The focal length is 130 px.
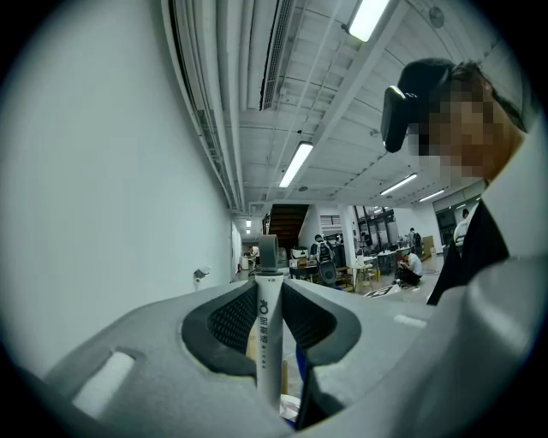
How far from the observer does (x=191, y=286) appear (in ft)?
3.895

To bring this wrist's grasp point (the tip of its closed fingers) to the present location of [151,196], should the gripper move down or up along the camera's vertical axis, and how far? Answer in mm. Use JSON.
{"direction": "up", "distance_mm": 188}

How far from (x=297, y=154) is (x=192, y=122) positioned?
1.398 meters

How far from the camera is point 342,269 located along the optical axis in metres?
3.301

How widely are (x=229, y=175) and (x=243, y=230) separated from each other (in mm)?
2817

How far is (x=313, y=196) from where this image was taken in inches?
153.77

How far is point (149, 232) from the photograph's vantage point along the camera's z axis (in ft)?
2.178

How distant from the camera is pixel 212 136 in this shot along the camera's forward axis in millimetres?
1371

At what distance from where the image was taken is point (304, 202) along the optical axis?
152.87 inches

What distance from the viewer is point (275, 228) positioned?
421.0cm

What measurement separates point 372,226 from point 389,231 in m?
0.693

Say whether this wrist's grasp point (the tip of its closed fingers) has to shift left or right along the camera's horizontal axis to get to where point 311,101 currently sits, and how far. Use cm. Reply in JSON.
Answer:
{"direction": "right", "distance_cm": 49.0}

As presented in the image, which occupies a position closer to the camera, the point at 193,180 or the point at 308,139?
the point at 193,180

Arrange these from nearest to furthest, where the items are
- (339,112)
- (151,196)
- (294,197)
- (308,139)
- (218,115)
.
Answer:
(151,196) → (218,115) → (339,112) → (308,139) → (294,197)

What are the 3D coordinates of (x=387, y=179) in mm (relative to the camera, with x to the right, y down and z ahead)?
(3406, -1085, 2945)

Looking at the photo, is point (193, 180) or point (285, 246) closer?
point (193, 180)

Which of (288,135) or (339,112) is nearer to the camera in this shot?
(339,112)

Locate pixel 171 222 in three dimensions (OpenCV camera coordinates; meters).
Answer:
(-0.837, 0.055, 0.948)

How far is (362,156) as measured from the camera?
2.186 m

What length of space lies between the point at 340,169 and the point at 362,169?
626 mm

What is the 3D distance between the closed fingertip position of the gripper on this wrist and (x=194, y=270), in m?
1.628

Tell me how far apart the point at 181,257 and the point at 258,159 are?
200.3 cm

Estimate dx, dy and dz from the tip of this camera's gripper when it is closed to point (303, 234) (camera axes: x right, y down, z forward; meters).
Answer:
(1.153, 0.594, 4.324)

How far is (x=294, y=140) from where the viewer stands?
73.90 inches

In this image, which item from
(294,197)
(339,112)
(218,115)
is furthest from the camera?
(294,197)

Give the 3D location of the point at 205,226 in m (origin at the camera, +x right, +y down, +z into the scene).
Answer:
(-0.987, 0.152, 1.871)

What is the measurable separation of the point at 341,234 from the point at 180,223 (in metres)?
4.437
